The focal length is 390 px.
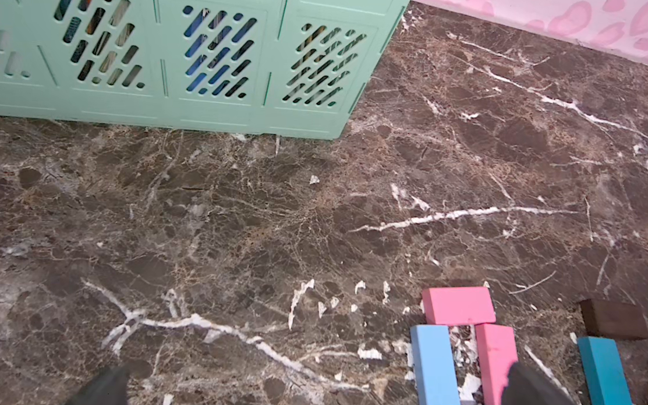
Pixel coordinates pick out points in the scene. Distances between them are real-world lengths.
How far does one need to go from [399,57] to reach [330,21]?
9.18 inches

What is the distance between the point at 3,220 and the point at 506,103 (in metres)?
0.53

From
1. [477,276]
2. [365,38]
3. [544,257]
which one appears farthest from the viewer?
[544,257]

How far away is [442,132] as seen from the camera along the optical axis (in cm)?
44.3

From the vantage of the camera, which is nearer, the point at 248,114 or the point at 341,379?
the point at 341,379

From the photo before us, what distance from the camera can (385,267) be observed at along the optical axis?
363 millimetres

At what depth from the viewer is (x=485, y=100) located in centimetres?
48.3

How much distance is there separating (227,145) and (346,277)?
15.8cm

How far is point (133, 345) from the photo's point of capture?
0.945ft

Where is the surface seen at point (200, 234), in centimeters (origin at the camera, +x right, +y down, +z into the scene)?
(-10.4, 2.3, 32.9)

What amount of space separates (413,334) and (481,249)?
11.6 cm

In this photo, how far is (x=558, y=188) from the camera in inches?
18.01

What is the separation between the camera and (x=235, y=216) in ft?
1.13

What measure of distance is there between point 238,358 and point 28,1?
0.871 ft

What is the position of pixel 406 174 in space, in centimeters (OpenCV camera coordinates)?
(8.6, -2.9, 40.9)

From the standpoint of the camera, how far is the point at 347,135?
0.41m

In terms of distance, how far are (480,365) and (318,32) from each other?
11.48 inches

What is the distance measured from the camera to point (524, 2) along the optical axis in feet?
1.82

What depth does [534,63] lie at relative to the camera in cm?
53.8

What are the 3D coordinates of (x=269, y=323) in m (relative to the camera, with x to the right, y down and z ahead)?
(-0.044, 0.088, 0.319)

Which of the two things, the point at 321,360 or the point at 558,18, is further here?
the point at 558,18

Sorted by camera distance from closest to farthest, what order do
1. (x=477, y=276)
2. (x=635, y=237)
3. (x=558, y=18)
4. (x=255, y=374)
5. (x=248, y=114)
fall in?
(x=255, y=374) → (x=248, y=114) → (x=477, y=276) → (x=635, y=237) → (x=558, y=18)

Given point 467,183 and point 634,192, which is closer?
point 467,183
